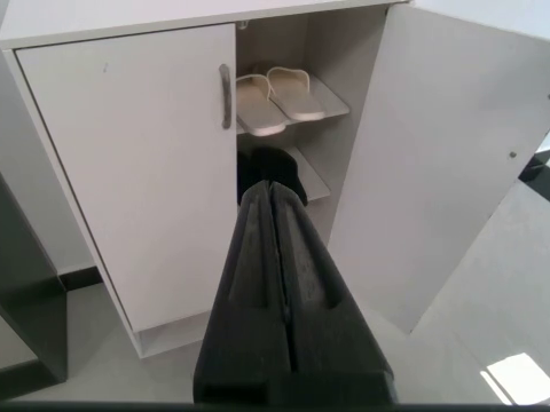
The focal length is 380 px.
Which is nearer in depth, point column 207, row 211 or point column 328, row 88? Point column 207, row 211.
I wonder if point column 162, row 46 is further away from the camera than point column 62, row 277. No.
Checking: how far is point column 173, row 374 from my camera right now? 95.6 centimetres.
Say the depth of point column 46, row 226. 91.4 centimetres.
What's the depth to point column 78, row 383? 90.0 centimetres.
